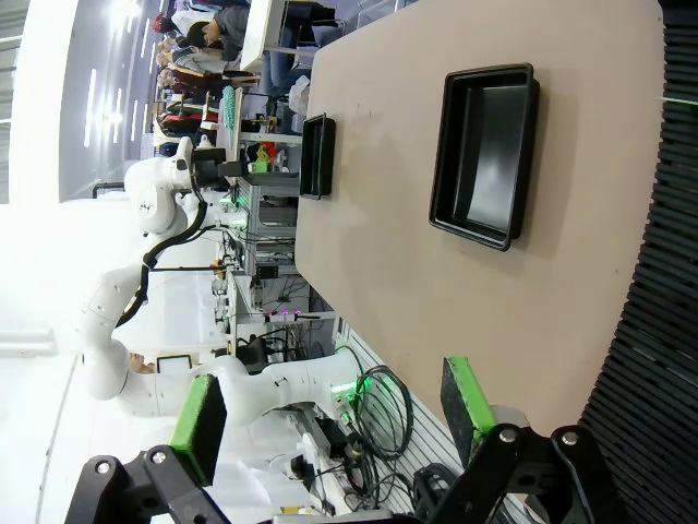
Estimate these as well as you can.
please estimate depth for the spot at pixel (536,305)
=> 36.9 centimetres
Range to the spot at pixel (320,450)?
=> 117.9 centimetres
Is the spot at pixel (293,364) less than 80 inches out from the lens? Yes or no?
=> yes
